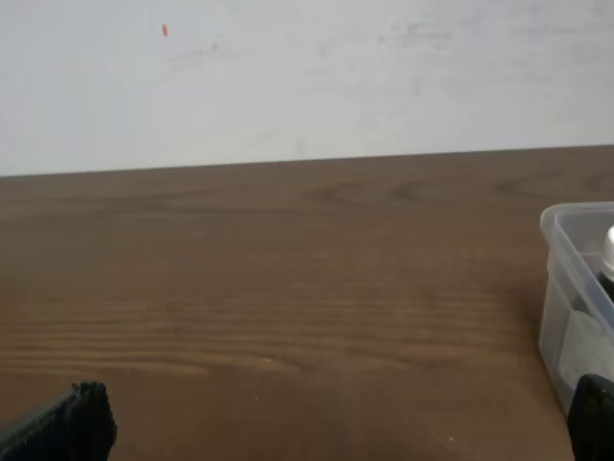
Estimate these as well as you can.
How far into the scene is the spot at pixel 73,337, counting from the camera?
Depth: 37.5 cm.
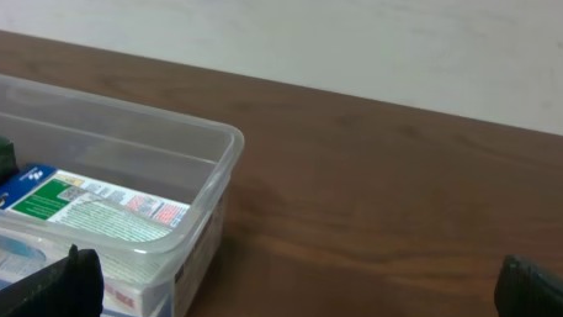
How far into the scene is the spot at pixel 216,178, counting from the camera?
Depth: 24.8 cm.
